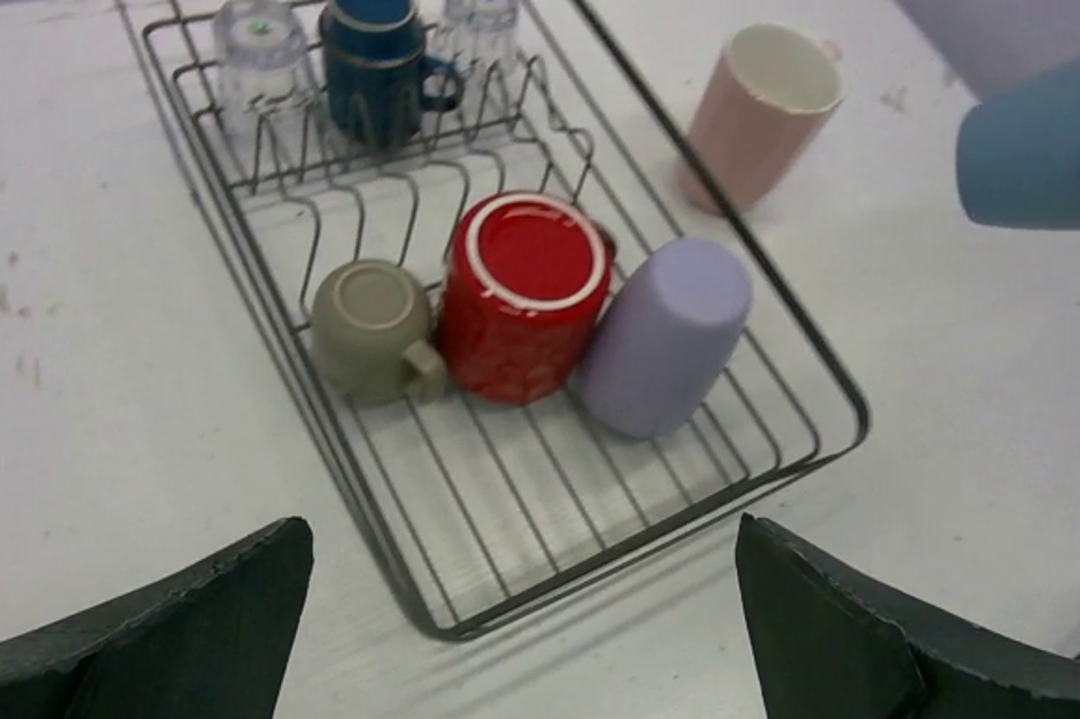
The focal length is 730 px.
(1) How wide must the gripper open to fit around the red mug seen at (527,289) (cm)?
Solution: 7.9 centimeters.
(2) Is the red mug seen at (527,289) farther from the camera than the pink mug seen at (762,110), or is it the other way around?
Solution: The pink mug.
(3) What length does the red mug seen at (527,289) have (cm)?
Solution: 11.6 centimeters.
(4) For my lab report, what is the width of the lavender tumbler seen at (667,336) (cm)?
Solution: 6.6 centimeters.
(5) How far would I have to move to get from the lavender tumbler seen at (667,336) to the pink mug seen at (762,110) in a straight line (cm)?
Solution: 19.8 centimeters.
